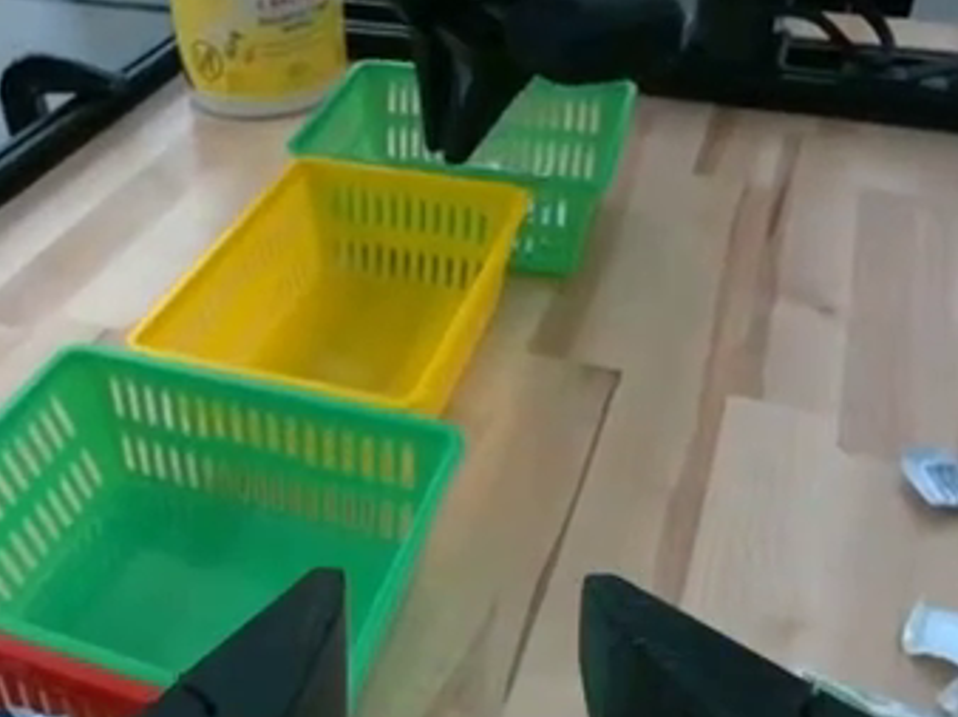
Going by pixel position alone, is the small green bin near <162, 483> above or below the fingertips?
above

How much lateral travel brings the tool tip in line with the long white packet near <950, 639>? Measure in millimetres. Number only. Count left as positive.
-165

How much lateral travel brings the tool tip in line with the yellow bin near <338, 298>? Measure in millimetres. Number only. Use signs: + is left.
35

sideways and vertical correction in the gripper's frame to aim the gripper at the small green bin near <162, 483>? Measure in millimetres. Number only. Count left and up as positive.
(96, -75)

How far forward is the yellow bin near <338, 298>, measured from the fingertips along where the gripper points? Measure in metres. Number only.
0.338

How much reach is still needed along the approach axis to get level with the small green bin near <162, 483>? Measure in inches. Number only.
8.9

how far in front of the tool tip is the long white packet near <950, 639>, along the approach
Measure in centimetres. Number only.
15.2

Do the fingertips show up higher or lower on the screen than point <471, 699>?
higher

